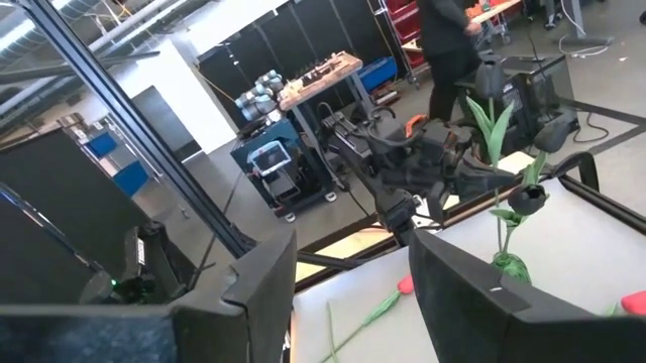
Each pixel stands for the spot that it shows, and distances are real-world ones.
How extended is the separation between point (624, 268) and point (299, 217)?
2636 millimetres

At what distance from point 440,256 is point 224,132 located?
5.238 m

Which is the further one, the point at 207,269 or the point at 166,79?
the point at 166,79

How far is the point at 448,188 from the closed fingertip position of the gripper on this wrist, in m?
0.428

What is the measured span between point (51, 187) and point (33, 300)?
2.810 ft

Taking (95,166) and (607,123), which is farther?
(95,166)

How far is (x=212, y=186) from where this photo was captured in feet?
15.362

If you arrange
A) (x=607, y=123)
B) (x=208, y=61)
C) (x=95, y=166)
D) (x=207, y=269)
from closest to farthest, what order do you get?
(x=607, y=123) → (x=95, y=166) → (x=207, y=269) → (x=208, y=61)

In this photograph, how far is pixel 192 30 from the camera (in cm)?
441.8

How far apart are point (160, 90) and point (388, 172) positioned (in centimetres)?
510.4

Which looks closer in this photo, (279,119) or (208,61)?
(279,119)

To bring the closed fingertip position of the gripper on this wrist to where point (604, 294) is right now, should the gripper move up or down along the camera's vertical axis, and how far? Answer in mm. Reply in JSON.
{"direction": "down", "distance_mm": 159}

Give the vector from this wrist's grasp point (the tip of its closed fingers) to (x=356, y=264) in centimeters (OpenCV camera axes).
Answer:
(7.2, 18.6, 71.4)

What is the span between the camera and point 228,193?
4339 mm

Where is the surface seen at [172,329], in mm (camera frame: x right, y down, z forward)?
(-16, 16, 35)

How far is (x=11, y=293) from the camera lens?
1.706 metres

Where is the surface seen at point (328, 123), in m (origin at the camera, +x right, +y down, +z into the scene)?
(0.010, -0.137, 0.743)

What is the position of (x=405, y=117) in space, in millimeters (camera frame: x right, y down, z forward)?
(910, -744, 3656)

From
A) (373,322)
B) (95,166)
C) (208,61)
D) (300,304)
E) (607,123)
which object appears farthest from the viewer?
(208,61)

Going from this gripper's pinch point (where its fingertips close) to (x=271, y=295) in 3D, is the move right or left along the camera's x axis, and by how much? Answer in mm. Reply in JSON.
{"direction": "left", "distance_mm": 22}

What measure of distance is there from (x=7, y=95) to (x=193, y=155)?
7.496 feet

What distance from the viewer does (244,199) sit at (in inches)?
162.49

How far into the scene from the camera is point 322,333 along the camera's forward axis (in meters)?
0.734

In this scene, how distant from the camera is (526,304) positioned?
60 mm

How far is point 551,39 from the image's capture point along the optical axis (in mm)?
3384

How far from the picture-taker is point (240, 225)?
3.577 meters

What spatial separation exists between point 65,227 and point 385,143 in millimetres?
2528
